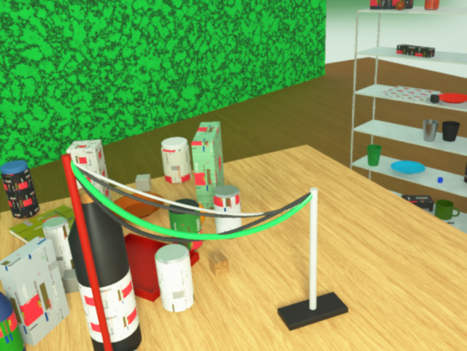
| depth reading for the can at (227, 203) | 113 centimetres. |
| the block at (70, 281) / the jar at (20, 189) distance | 43 centimetres. |
| range to the box at (207, 161) | 127 centimetres. |
| range the box at (207, 161) to the spot at (145, 290) | 40 centimetres. |
| the block at (70, 281) z-depth | 101 centimetres. |
| est. distance the spot at (234, 156) to the can at (227, 203) | 250 centimetres. |
